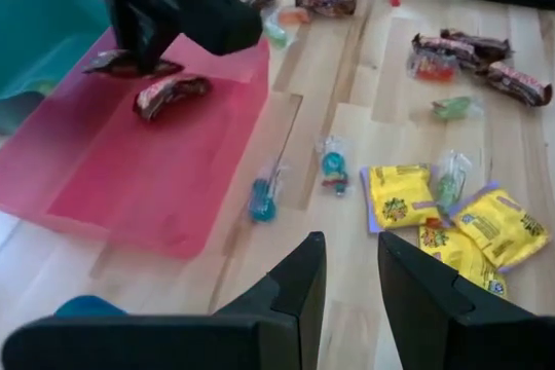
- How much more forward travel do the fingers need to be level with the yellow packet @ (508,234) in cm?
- 17.5 cm
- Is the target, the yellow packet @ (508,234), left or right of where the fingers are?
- Right
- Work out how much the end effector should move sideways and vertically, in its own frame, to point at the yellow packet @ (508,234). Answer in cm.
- 16.0 cm to the right / 8.8 cm down
